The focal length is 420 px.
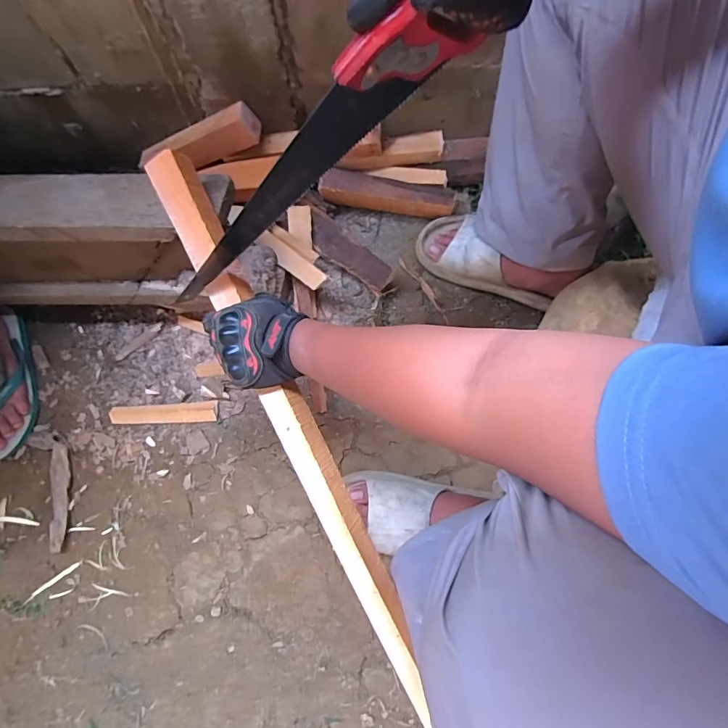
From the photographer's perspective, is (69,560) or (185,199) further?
(69,560)

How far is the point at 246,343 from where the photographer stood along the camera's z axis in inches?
18.36

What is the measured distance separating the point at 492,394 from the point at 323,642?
606mm

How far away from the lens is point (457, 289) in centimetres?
76.6

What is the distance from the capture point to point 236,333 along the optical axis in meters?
0.47

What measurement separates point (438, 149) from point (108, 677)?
101.9cm

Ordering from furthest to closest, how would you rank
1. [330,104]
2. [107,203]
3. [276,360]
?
[107,203], [276,360], [330,104]

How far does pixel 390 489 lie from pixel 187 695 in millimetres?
448

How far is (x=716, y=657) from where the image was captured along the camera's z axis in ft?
0.50

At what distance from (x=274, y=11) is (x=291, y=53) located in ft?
0.20

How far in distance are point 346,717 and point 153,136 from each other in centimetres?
100.6

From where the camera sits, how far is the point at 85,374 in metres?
0.74

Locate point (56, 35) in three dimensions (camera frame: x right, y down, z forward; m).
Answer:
(-0.416, -0.443, 0.566)

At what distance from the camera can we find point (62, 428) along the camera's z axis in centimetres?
71.7

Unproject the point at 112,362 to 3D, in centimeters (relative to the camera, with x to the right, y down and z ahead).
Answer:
(-44.7, -0.2, 74.5)

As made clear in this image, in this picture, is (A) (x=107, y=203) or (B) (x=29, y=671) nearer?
(A) (x=107, y=203)

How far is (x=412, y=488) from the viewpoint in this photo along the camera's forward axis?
63.6cm

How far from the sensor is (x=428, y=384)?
282 mm

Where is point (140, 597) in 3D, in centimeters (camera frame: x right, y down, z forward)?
(-36.3, 37.8, 67.9)

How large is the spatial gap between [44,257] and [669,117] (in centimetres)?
81.9

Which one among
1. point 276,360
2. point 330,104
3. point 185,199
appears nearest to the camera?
point 330,104

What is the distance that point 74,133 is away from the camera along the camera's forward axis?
2.390ft

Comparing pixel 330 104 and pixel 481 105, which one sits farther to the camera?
pixel 481 105
